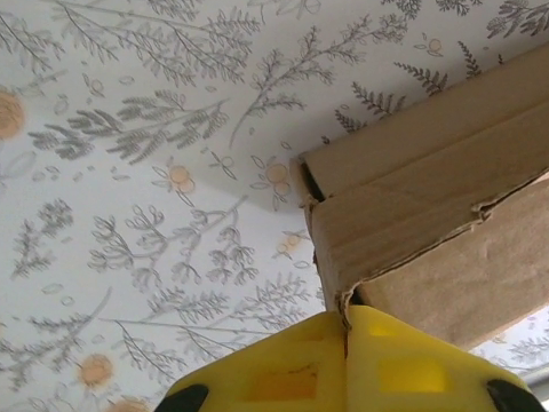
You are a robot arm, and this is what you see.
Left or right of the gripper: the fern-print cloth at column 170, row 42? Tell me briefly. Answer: My answer: left.
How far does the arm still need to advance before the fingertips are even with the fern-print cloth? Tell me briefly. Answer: Roughly 19.1 cm ahead of the tips.
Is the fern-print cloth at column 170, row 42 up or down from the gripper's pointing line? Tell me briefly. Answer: Move up.
